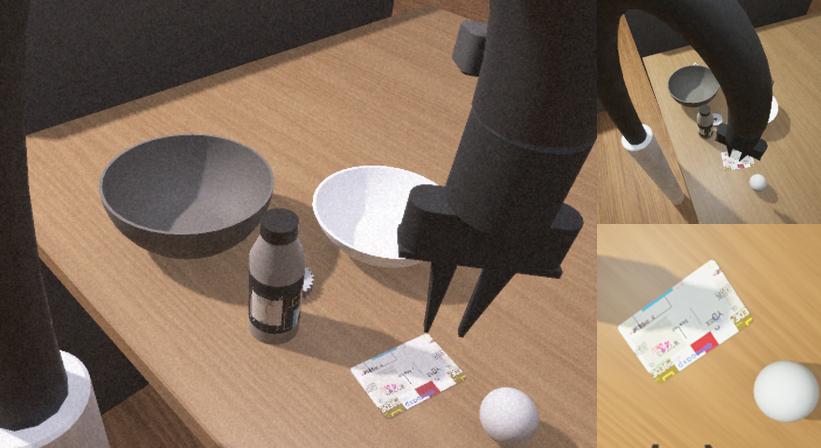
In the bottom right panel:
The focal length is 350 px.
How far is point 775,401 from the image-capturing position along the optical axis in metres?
0.235

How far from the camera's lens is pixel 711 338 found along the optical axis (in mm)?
266

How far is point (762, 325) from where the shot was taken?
269mm

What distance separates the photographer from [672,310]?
0.859 feet

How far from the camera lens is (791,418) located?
0.784ft

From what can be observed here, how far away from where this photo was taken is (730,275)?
264 mm
